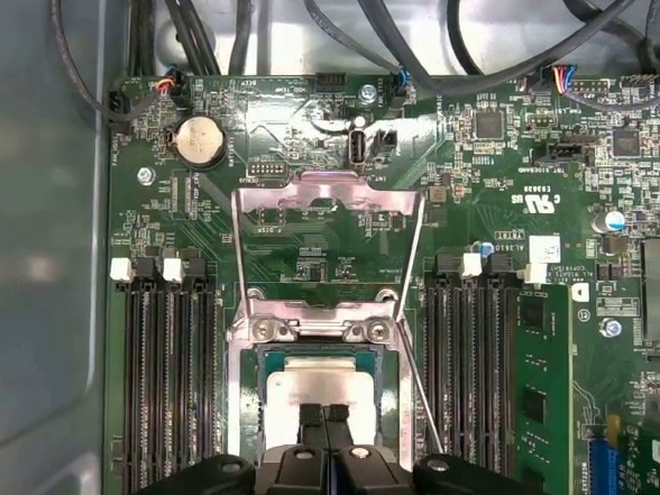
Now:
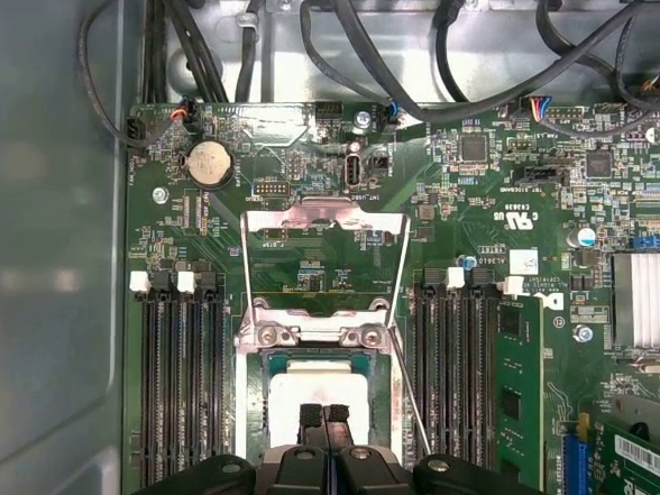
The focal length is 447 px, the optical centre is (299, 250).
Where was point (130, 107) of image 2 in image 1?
[114, 79]
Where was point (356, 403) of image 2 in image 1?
[361, 404]
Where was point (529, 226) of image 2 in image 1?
[550, 209]
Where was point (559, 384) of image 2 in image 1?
[584, 383]
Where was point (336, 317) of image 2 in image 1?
[339, 309]
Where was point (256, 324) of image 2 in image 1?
[251, 317]
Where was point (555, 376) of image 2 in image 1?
[579, 374]
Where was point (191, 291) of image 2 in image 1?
[178, 280]
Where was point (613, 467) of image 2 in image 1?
[650, 476]
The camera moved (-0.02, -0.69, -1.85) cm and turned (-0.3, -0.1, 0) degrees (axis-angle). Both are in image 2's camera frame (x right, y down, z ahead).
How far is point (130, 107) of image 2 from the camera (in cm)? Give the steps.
Match in image 1: (114, 79)
Lens distortion: small
With the camera's turn undone = (114, 79) rotated by (0.3, 0.1, 0) degrees = (115, 76)
Disparity in y = 76 − 107 = -31 px
Pixels from centre = 76 − 250 = -174 px
Depth = (focal length × move down − pixels from centre × move ahead) ÷ disparity = (447 × (-0.69) − (-174) × (-1.85)) ÷ (-31) = (-308.43 − 321.9) ÷ (-31) = -630.33 ÷ (-31) = 20.3 cm
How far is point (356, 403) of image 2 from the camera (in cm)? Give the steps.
Match in image 1: (361, 404)
Lens distortion: small
With the camera's turn undone = (361, 404) rotated by (0.3, 0.1, 0) degrees = (362, 401)
Disparity in x = 362 − 356 = 6 px, too small to triangulate
Depth ≈ 19.0 cm
